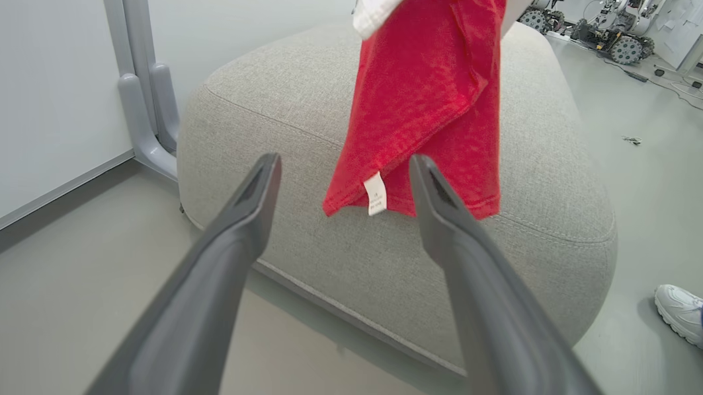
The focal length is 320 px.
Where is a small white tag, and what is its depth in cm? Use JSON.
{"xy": [375, 193], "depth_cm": 28.4}
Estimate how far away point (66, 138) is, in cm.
54.3
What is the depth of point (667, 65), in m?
2.381
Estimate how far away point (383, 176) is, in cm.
28.2
